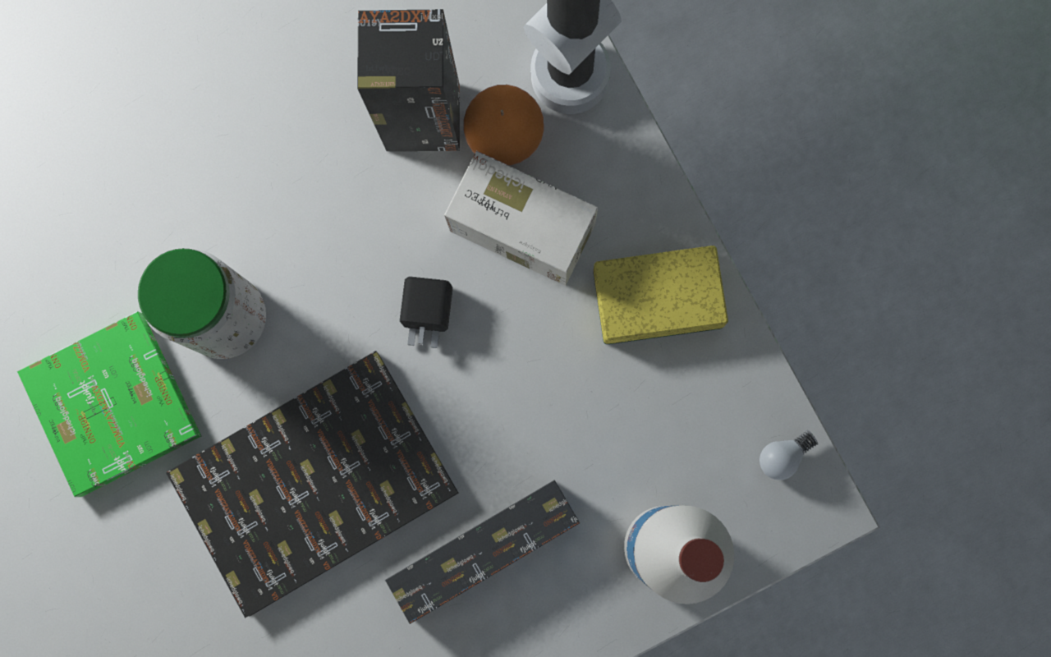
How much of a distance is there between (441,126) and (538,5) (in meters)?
0.189

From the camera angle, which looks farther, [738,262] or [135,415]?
[738,262]

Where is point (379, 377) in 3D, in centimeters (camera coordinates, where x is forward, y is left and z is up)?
(122.0, 13.5, -4.5)

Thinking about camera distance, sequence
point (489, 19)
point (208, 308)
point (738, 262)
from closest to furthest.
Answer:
1. point (208, 308)
2. point (489, 19)
3. point (738, 262)

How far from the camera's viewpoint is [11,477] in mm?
1233

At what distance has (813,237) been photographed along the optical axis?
75.22 inches

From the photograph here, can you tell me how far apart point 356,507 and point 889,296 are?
994 millimetres

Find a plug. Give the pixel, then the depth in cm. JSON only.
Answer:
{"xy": [425, 308], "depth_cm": 121.2}

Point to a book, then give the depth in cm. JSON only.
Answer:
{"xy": [311, 484], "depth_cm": 120.8}

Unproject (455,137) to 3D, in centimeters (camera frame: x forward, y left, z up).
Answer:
(122.1, 6.5, 17.8)

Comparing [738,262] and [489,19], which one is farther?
[738,262]

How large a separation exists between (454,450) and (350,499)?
0.106 m

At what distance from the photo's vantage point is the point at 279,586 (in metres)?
1.196

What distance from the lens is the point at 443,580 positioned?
46.23 inches

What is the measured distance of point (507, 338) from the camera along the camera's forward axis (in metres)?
1.241

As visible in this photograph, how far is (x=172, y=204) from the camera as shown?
126.5 centimetres

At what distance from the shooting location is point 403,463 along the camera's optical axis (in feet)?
3.966

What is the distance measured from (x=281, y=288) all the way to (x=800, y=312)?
902 millimetres

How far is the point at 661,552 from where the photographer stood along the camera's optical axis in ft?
3.256
